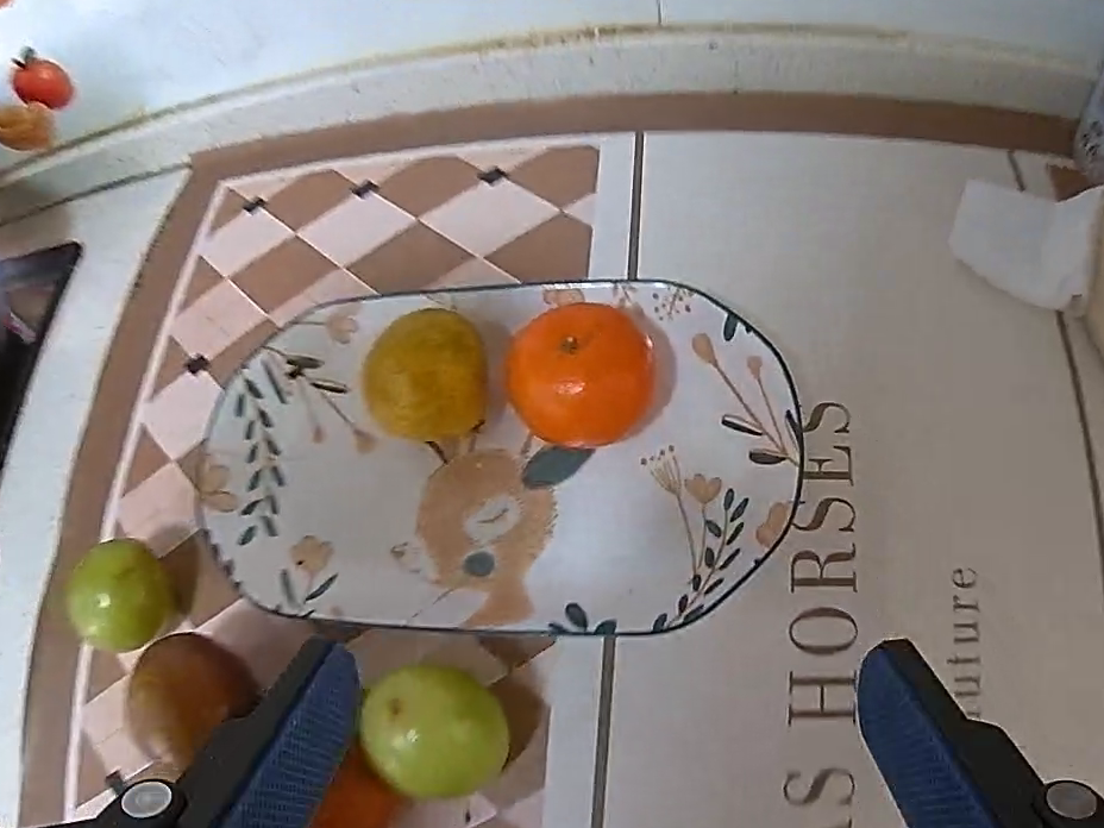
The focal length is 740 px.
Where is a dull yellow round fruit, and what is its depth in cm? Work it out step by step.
Pixel: (422, 371)
Edge pixels: (416, 309), (433, 444)
Size in the image = sqrt((433 - 416)^2 + (444 - 309)^2) = 136 px
Real size: about 5.6 cm
Depth = focal length * real size / size in the image = 740 * 5.6 / 136 = 30.5 cm
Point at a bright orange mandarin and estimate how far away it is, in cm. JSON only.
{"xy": [581, 371], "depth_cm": 28.1}
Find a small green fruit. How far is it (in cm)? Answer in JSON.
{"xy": [117, 590], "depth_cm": 28.2}
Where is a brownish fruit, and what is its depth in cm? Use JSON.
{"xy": [181, 694], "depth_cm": 24.9}
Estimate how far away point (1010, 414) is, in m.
0.308
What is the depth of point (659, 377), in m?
0.326
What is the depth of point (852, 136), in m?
0.381
